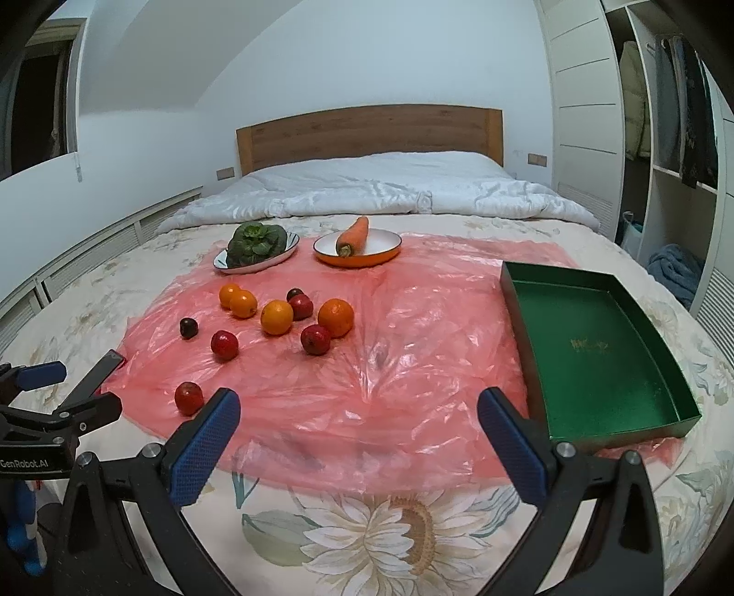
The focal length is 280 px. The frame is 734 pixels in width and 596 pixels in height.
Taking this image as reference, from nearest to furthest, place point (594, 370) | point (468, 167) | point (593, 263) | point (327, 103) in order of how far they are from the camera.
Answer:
point (594, 370) < point (593, 263) < point (468, 167) < point (327, 103)

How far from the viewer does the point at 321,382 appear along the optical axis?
25.8 cm

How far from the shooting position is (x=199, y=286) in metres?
0.464

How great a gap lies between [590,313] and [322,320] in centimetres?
37.4

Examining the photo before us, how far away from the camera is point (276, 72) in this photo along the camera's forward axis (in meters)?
1.422

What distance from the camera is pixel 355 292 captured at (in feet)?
1.328

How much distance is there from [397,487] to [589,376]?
0.231m

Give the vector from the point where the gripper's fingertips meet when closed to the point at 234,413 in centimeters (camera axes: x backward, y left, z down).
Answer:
(3.0, 5.1, 0.6)

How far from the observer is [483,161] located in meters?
1.328

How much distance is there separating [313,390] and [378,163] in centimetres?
138.9

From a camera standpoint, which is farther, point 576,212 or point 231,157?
point 231,157

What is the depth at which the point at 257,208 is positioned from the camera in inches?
35.44

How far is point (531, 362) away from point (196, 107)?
2584 millimetres

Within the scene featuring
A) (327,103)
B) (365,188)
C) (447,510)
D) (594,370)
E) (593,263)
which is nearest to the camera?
(447,510)

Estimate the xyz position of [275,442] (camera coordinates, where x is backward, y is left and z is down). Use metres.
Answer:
(-0.203, 0.067, 0.109)

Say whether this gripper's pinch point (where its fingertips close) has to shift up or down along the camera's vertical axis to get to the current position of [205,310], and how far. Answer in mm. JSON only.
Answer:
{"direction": "up", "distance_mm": 31}

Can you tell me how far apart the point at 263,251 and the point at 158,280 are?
288mm

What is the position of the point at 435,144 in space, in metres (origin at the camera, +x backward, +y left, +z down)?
(-1.547, -0.491, -1.040)

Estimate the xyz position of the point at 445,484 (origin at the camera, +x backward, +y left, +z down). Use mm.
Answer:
(-162, -60, 123)

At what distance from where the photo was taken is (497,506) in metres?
0.142

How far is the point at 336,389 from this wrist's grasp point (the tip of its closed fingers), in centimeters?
12.7

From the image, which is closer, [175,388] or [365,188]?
[175,388]

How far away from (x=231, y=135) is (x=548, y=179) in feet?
7.854

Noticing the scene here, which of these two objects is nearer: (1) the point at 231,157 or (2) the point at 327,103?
(2) the point at 327,103

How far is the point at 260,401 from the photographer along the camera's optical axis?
24.2 cm

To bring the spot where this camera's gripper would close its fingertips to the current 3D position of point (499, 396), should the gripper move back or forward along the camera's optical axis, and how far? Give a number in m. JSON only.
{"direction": "back", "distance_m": 0.037}

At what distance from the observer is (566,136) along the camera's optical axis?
4.157ft
